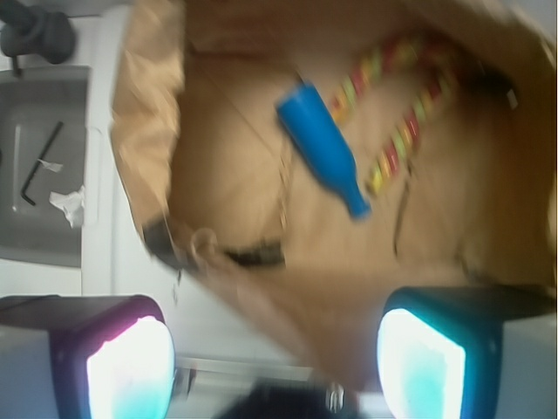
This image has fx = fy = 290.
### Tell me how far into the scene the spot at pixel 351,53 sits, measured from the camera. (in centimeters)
23.2

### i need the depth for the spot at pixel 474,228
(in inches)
9.1

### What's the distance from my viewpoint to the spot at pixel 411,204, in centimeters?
24.6

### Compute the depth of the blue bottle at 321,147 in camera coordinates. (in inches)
8.8

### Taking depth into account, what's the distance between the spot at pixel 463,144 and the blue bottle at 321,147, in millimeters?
128

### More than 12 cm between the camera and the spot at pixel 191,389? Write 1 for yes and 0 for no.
1

